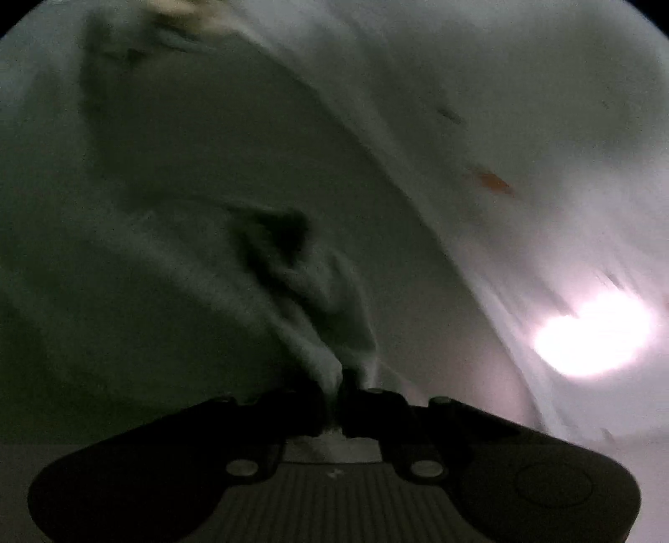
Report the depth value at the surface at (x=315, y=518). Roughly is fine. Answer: 44mm, roughly.
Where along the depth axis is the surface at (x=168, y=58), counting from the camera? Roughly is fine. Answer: I'd say 223mm.
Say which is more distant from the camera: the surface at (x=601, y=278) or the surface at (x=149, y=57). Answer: The surface at (x=601, y=278), it's more distant.
